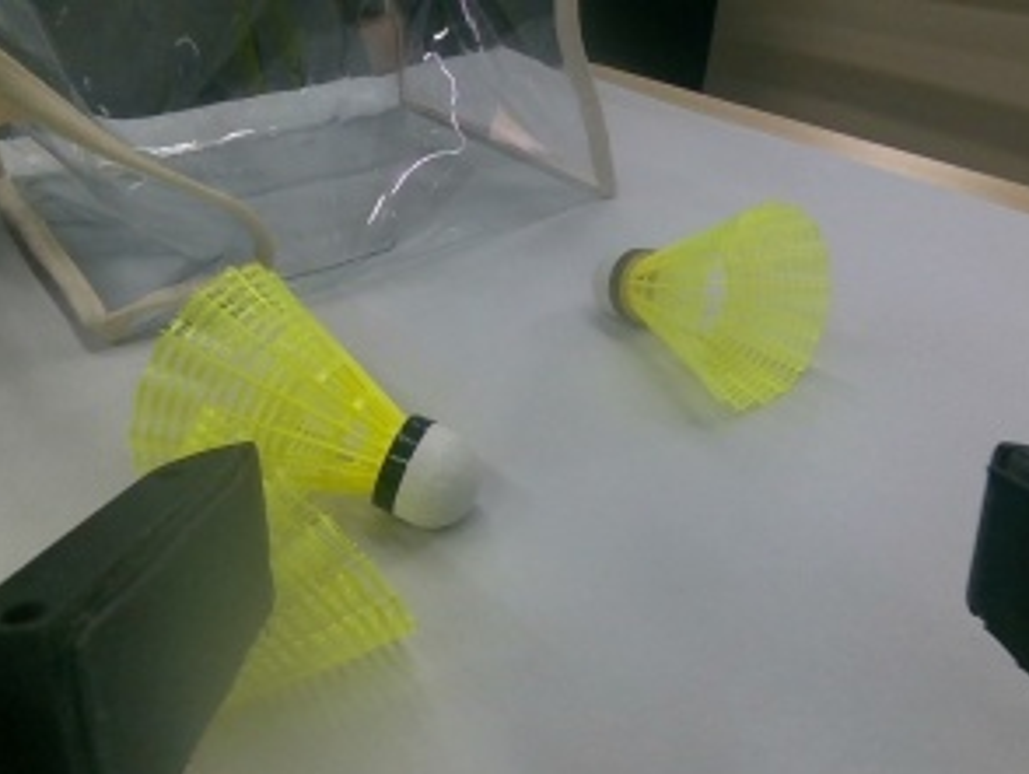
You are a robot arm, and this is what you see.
[request] i wonder if the yellow plastic shuttlecock at 726,288 is wider than 3.3cm
Yes or no?
[reply] yes
[request] Estimate the real-world distance between the bag at 302,134 and the yellow plastic shuttlecock at 726,288. Answer in a sentence.
[reply] The yellow plastic shuttlecock at 726,288 lies at a distance from the bag at 302,134 of about 30.4cm.
[request] Which is the closer of the two, the bag or the yellow plastic shuttlecock at 726,288? Answer in a sentence.
[reply] Checking the bag against the yellow plastic shuttlecock at 726,288, the one with less depth is the yellow plastic shuttlecock.
